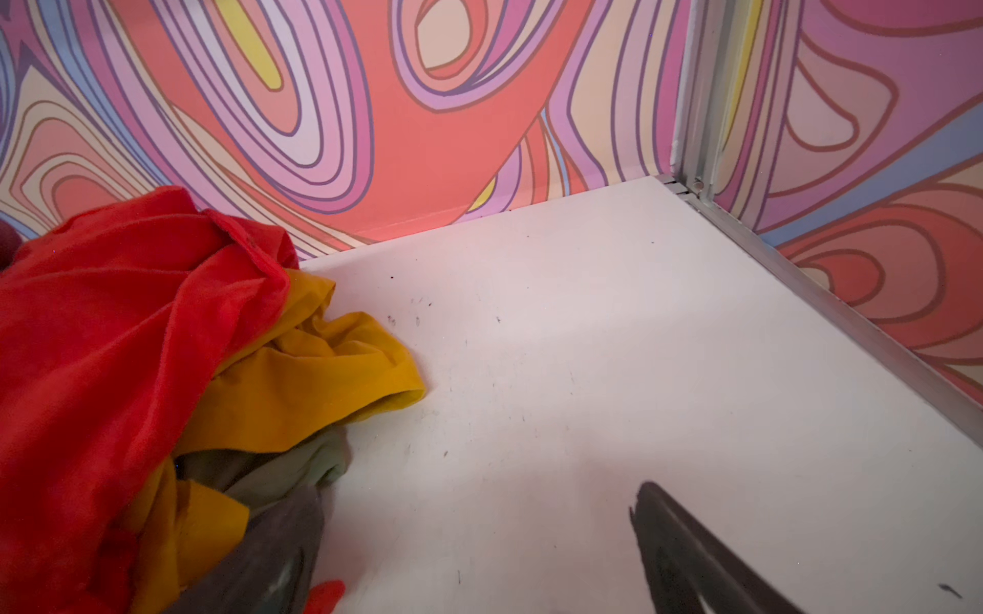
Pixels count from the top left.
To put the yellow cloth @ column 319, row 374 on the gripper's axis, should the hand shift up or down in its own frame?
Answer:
Go down.
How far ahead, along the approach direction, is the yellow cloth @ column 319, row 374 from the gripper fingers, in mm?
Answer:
About 113 mm, forward only.
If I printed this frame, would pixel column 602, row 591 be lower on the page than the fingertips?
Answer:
Yes.
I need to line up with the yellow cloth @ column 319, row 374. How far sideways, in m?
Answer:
I'd say 0.094 m left.
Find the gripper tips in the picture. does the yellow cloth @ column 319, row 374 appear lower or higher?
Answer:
The yellow cloth @ column 319, row 374 is higher in the picture.
